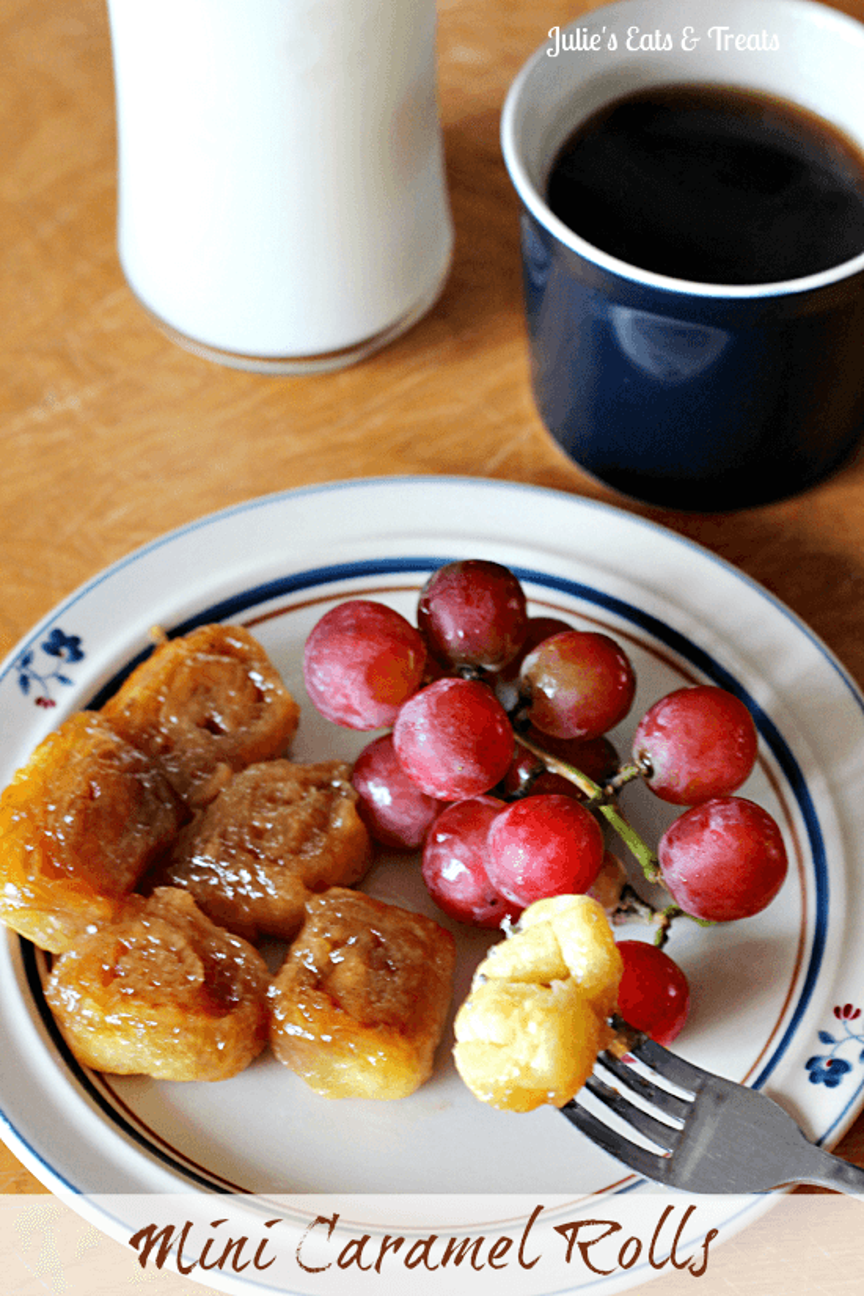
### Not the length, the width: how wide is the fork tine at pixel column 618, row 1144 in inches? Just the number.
0.2

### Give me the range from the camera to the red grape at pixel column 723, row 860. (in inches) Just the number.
17.4

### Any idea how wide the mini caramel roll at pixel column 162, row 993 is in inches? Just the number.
1.9

